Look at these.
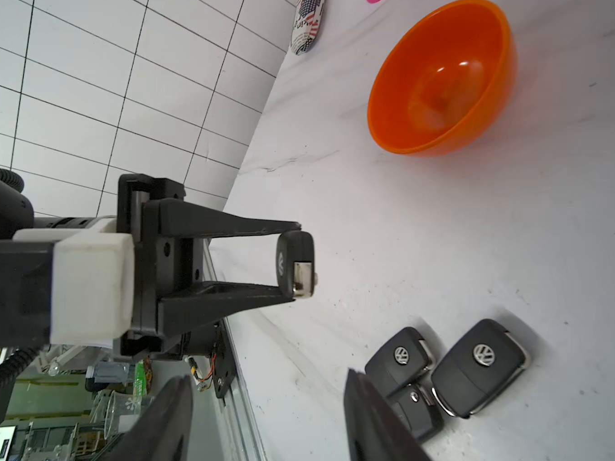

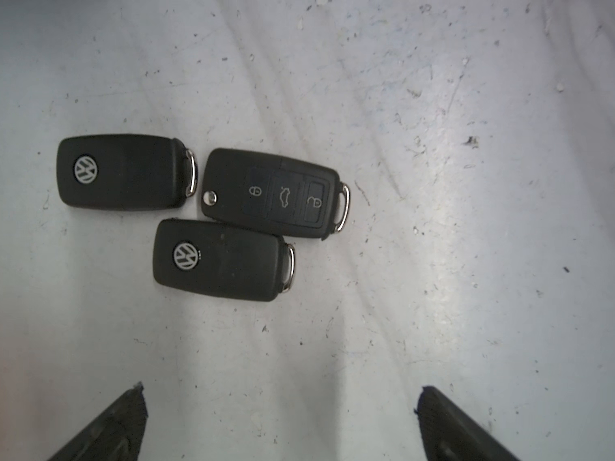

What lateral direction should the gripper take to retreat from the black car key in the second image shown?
Right

